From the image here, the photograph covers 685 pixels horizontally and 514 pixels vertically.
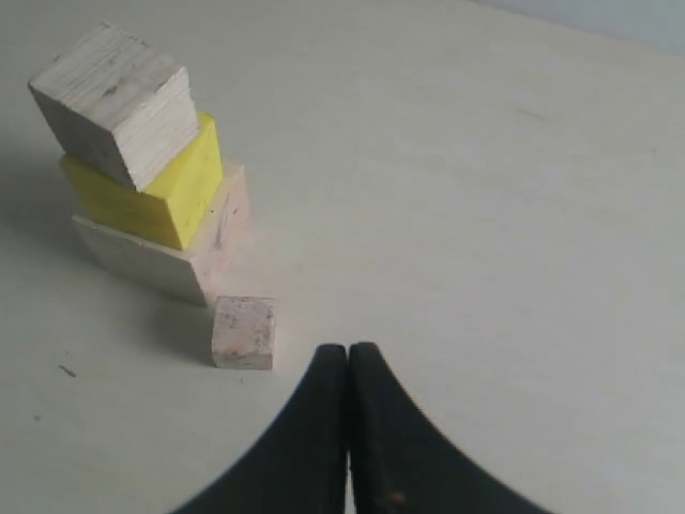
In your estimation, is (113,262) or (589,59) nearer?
(113,262)

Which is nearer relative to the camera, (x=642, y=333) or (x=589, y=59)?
(x=642, y=333)

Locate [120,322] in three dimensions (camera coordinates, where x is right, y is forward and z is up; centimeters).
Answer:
(-15.7, 37.9, -6.2)

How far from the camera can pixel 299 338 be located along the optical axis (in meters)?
0.38

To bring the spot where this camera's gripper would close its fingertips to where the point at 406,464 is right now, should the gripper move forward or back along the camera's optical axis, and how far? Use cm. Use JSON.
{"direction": "back", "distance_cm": 4.8}

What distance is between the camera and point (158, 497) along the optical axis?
0.33 m

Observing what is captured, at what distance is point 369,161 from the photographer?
0.47 m

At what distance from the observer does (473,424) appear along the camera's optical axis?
1.198ft

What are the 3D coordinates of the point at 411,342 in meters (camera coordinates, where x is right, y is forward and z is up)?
(0.052, 0.390, -0.078)

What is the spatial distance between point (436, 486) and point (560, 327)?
375 millimetres

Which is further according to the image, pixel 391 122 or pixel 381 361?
pixel 391 122

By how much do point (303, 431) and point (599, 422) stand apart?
1.187 feet

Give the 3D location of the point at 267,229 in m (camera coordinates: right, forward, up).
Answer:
(-0.059, 0.426, 0.005)

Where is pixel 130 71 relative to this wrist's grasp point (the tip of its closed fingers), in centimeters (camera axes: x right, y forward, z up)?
(-10.0, 12.9, 11.1)

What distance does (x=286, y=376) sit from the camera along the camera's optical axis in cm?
37.1

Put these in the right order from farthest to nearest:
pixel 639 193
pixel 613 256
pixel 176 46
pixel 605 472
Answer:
pixel 176 46 > pixel 639 193 > pixel 613 256 > pixel 605 472

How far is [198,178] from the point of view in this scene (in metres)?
0.31

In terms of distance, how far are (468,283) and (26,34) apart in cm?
46.7

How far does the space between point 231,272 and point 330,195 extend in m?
0.11

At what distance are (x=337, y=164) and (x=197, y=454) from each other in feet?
0.83

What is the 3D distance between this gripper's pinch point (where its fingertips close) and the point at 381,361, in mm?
17

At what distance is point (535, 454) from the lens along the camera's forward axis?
0.36 meters

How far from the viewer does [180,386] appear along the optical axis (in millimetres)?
362

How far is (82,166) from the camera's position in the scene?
0.28 meters

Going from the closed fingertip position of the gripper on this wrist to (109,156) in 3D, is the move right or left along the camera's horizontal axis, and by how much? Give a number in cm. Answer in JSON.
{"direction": "left", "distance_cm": 11.2}

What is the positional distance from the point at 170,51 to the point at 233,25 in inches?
2.81

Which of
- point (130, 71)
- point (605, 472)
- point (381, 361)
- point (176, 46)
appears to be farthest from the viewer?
point (176, 46)
